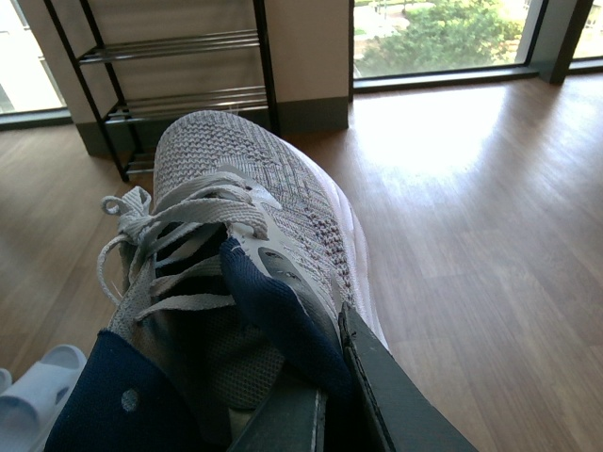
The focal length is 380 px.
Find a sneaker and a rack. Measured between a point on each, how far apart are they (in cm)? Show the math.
Sneaker: at (239, 280), depth ≈ 8.0 cm
Rack: at (128, 112), depth ≈ 119.7 cm
Gap across the image ≈ 66.7 cm
Depth gap = 119.7 − 8.0 = 111.7 cm
Total distance = √(gap across the image² + depth gap²) = √(66.7² + 111.7²) = 130.1 cm
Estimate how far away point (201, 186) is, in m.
0.132
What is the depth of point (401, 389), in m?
0.067
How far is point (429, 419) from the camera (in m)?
0.061
